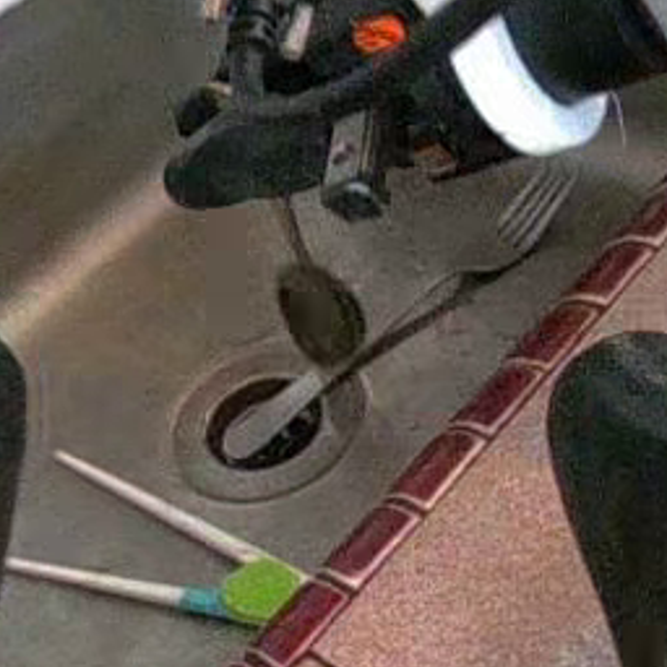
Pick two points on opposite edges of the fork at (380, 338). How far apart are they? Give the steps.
True size ~ 19.9 cm
Edges: (236, 459), (574, 177)
Size in pixels = sqrt((574 - 236)**2 + (459 - 177)**2) = 440 px
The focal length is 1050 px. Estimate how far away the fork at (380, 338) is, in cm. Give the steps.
Depth = focal length * true size / size in pixels = 1050 * 19.9 / 440 = 47.5 cm
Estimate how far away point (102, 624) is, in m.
0.39
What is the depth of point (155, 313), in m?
0.51
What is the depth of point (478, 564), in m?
0.18
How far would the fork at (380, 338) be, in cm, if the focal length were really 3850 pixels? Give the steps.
Depth = focal length * true size / size in pixels = 3850 * 19.9 / 440 = 174.1 cm
